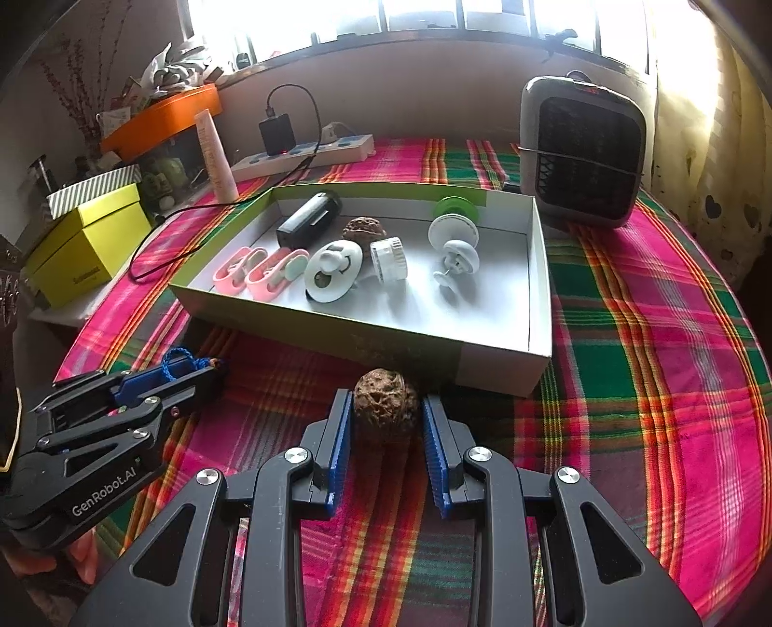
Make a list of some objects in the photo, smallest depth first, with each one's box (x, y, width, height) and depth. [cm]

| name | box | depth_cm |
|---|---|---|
| white cardboard box | [171, 183, 381, 213] | 15.5 |
| white plastic hook | [433, 240, 47, 47] | 17.1 |
| pink clip | [246, 248, 64, 54] | 18.8 |
| pink clip | [213, 247, 55, 49] | 19.4 |
| green round plastic cap | [434, 196, 45, 28] | 19.5 |
| pink tube | [194, 109, 45, 95] | 32.5 |
| white power strip | [231, 135, 144, 47] | 36.4 |
| black power adapter | [259, 109, 37, 47] | 37.9 |

